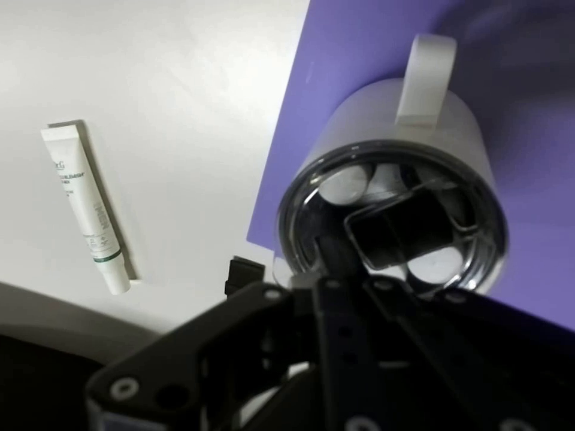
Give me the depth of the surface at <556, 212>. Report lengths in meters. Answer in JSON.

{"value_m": 0.251}

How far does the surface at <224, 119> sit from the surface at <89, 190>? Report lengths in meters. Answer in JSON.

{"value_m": 0.126}

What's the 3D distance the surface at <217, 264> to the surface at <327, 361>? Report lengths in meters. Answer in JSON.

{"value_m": 0.260}

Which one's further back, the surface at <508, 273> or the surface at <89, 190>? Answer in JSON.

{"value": "surface at <89, 190>"}

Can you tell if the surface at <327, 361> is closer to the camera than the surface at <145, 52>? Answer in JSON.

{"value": true}

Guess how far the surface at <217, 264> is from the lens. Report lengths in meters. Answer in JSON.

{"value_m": 0.340}

